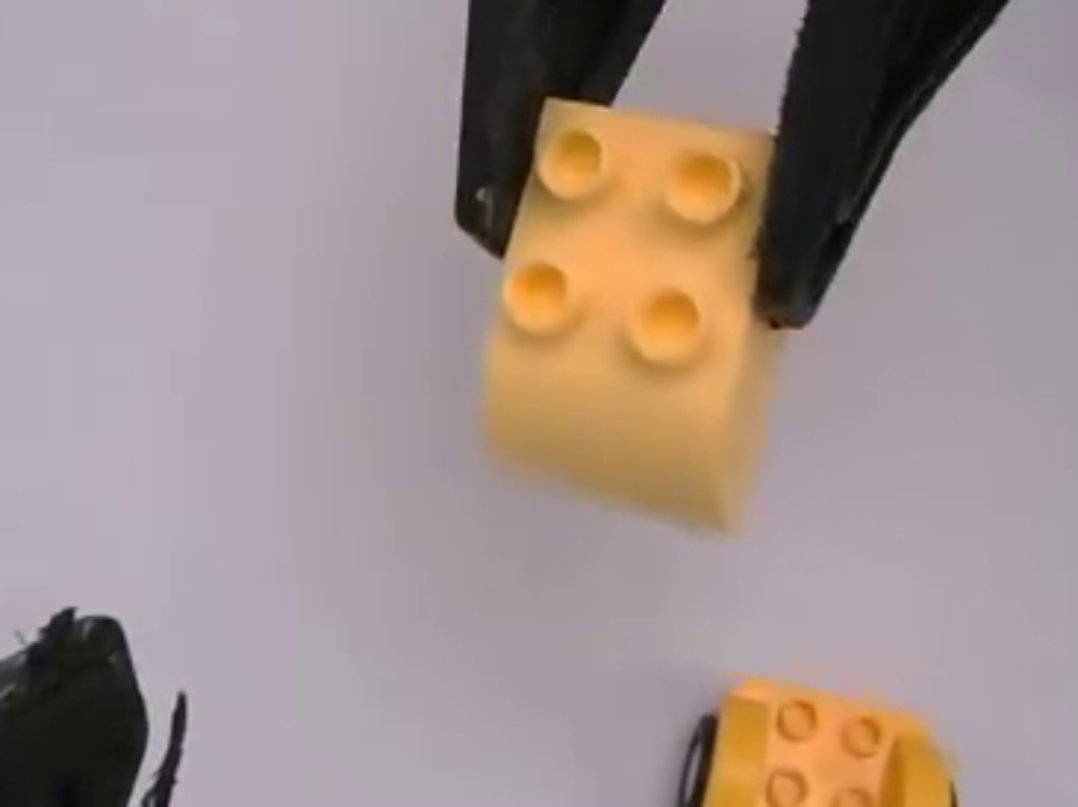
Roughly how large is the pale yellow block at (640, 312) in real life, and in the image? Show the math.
Physical size ~ 4.6 cm
Endpoints: (606, 496), (677, 119)
Apparent size = sqrt((677 - 606)**2 + (496 - 119)**2) = 384 px
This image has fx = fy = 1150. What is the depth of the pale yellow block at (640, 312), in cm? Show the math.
Depth = focal length * physical size / apparent size = 1150 * 4.6 / 384 = 13.8 cm
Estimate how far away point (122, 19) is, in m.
0.386
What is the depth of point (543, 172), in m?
0.135
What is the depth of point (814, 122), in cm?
12.5
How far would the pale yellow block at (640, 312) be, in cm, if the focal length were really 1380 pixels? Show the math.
Depth = focal length * physical size / apparent size = 1380 * 4.6 / 384 = 16.5 cm
